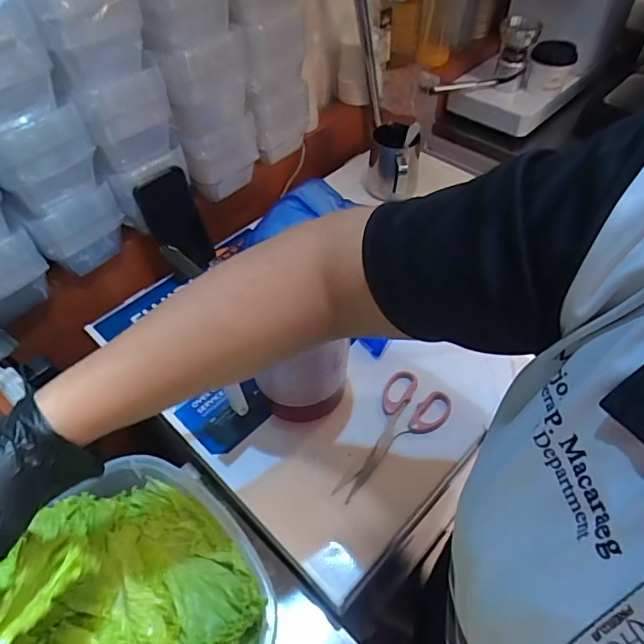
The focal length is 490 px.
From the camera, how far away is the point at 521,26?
3.365ft

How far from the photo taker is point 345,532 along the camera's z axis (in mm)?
545

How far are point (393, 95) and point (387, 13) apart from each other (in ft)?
0.502

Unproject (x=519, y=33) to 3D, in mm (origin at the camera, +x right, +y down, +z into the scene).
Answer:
(409, -598, 1023)

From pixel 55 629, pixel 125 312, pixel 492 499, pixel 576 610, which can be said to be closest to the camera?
pixel 576 610

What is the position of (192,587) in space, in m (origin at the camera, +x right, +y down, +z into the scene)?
(-0.107, 0.221, 0.410)

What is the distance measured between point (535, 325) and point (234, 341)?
7.04 inches

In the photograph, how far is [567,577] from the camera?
21.1cm

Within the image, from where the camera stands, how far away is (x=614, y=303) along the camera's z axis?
0.224 m

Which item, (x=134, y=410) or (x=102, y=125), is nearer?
(x=134, y=410)

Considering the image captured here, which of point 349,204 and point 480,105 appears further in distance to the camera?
point 480,105

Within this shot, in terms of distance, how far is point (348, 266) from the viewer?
32.1 cm

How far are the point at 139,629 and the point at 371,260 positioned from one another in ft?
1.049

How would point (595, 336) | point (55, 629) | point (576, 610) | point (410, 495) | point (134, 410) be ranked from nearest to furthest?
point (576, 610)
point (595, 336)
point (134, 410)
point (55, 629)
point (410, 495)

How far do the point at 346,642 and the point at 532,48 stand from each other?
1.130 m

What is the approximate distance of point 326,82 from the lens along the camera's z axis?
100.1 centimetres

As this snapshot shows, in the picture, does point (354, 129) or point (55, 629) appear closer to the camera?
point (55, 629)

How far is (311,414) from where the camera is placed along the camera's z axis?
627 millimetres

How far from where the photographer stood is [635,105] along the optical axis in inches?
41.90

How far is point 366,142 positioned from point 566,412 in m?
0.942

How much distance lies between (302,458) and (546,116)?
960 mm

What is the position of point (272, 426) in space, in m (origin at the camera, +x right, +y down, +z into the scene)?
(-0.062, 0.132, 0.621)

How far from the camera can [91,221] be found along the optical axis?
67.7 cm
